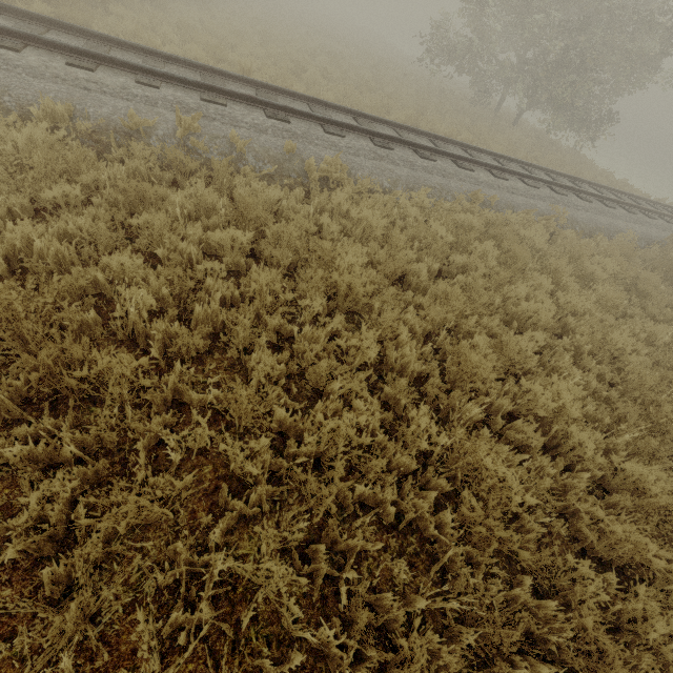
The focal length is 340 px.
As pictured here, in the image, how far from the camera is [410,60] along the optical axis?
3331 cm

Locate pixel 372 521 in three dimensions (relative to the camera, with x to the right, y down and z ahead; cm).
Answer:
(33, 167, 305)

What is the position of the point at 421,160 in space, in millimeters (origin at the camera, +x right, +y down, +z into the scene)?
(2274, -4731, 9039)

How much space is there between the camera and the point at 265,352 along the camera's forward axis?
11.5 feet

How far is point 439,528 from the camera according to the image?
3.08 meters

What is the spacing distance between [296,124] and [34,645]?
8.96 metres

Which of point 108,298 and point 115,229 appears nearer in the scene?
point 108,298

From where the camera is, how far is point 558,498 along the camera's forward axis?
148 inches

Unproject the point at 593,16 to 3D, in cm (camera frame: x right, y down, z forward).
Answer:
(1334, -1661, 1745)

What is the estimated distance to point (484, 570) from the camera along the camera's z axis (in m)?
2.84

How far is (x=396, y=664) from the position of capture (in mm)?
2428

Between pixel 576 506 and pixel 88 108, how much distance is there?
29.4 feet

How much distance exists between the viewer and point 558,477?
3.74 meters

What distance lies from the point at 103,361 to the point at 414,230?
221 inches

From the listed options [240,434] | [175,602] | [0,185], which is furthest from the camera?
[0,185]

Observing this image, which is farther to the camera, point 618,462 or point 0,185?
point 0,185

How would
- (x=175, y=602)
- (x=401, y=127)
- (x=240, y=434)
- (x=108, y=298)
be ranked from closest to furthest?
(x=175, y=602) < (x=240, y=434) < (x=108, y=298) < (x=401, y=127)

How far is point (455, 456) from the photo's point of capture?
11.3ft

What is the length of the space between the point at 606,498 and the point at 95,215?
707 centimetres

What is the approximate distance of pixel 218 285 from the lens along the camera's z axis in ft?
13.3

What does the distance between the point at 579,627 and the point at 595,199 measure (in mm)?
14885

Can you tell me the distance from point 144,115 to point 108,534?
679 cm

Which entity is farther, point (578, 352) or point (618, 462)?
point (578, 352)
